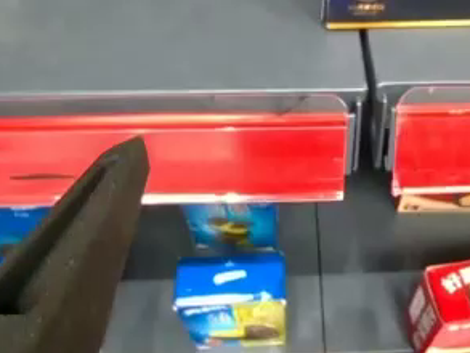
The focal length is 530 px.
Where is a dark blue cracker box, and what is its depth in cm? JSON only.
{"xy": [230, 288], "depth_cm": 44.6}
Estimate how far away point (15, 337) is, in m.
0.071
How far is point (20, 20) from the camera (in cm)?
23.2
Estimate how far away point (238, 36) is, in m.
0.228
